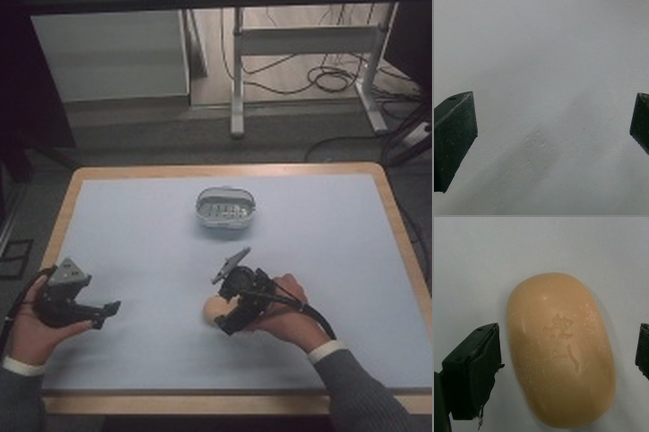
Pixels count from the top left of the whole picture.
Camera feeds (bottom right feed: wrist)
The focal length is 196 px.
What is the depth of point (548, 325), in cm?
10.9
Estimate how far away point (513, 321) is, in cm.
11.5
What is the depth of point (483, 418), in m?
0.121
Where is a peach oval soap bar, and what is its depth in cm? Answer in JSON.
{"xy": [562, 347], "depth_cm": 10.7}
